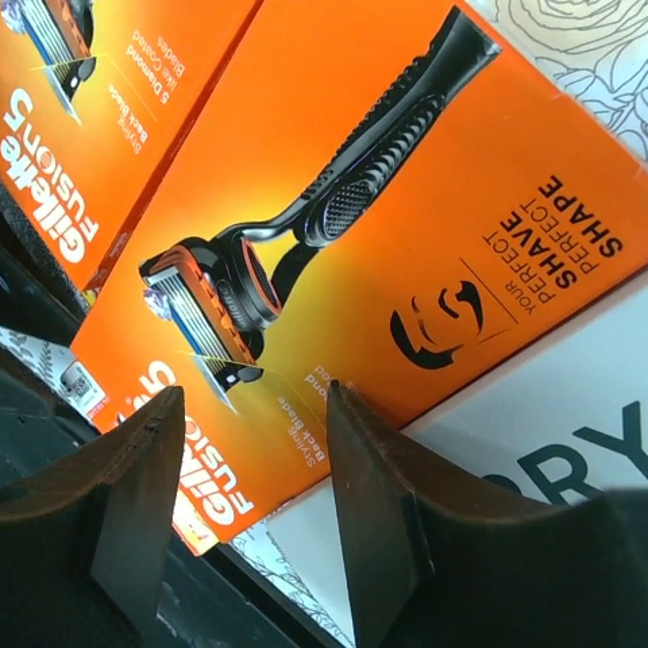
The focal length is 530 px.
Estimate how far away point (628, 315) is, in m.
0.096
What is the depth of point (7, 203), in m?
0.238
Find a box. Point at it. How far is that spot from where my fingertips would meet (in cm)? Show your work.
Where the fingertips would meet: at (256, 398), depth ≈ 14.9 cm
Box: at (390, 269), depth ≈ 12.9 cm
Ahead = object depth - fingertip depth = 12.9 - 14.9 = -2.0 cm
Right of the fingertips ≈ 3.3 cm
Down from the fingertips ≈ -3.4 cm
Total distance = sqrt(ahead^2 + right^2 + down^2) = sqrt((-2.0)^2 + 3.3^2 + (-3.4)^2) = 5.1 cm
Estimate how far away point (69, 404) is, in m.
0.277
